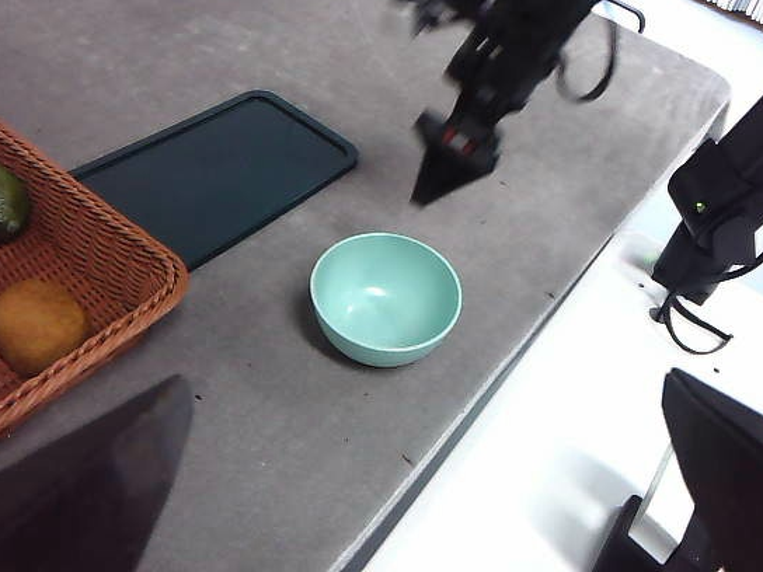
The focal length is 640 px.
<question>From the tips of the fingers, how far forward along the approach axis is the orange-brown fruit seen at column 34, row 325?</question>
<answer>26.8 centimetres</answer>
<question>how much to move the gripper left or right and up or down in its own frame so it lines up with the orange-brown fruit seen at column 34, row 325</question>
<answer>26.1 centimetres left and 13.1 centimetres down</answer>
